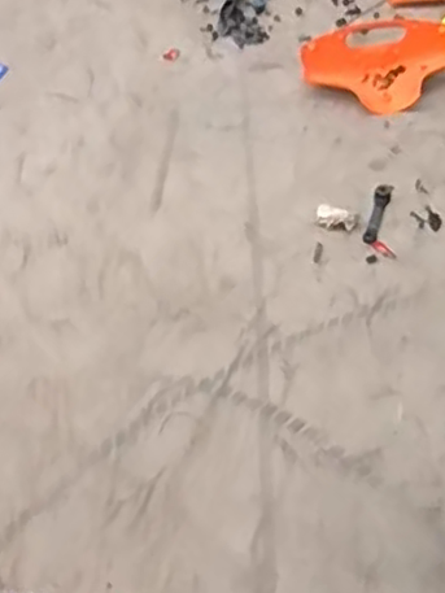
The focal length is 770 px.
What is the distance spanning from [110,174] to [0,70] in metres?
0.437

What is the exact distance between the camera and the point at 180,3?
5.929 ft

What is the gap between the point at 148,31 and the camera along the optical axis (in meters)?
1.736

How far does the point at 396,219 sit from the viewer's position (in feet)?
4.271

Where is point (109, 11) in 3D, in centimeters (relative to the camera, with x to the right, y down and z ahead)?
(-25.7, -65.2, 181.1)

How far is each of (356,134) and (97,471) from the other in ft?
2.628

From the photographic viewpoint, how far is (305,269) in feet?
4.103

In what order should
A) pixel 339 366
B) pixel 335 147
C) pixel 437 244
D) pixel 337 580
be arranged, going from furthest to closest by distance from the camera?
pixel 335 147
pixel 437 244
pixel 339 366
pixel 337 580

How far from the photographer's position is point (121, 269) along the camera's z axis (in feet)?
4.196

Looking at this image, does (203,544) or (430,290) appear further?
(430,290)

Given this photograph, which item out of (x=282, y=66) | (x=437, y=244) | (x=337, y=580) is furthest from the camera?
(x=282, y=66)

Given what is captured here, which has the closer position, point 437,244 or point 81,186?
point 437,244

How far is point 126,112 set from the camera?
1581mm

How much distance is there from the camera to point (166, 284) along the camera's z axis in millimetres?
1248

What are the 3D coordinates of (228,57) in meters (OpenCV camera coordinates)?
(0.015, -0.501, 1.655)

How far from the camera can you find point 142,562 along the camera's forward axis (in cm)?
94.7

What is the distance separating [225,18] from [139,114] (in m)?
0.344

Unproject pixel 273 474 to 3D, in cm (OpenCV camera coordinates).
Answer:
(6.8, 23.7, 101.9)

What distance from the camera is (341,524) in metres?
0.960

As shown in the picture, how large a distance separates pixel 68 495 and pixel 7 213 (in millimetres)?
591

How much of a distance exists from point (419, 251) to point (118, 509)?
0.631 meters

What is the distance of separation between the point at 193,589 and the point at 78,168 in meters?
0.842

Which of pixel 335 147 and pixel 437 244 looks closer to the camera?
pixel 437 244
